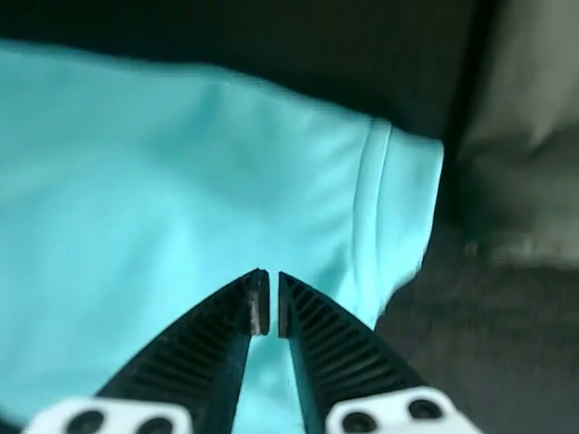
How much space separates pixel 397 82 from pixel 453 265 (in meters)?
0.082

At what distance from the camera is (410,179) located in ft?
0.578

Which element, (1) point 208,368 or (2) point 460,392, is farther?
(2) point 460,392

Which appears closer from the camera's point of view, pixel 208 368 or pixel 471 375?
pixel 208 368

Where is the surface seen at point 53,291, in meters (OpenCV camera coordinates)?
(-0.094, 0.030, 0.170)

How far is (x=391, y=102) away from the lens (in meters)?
0.171

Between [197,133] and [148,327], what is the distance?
0.082 m

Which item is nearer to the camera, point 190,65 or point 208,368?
point 208,368

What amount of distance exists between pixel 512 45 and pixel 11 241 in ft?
0.684

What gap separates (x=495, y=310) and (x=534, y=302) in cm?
1.8

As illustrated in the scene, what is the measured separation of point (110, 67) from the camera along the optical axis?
0.164 meters

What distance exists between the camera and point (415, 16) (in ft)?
0.544

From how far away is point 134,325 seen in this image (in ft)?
0.568

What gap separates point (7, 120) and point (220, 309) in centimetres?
11.8

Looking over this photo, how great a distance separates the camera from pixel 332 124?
6.71 inches

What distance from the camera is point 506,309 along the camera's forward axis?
0.188 metres

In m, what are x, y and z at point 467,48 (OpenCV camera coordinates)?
(0.072, -0.068, 0.169)

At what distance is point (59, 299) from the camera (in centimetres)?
17.0

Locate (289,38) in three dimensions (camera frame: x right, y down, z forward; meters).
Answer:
(0.000, -0.070, 0.165)

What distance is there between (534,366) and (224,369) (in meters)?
0.168

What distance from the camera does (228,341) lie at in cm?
9.9
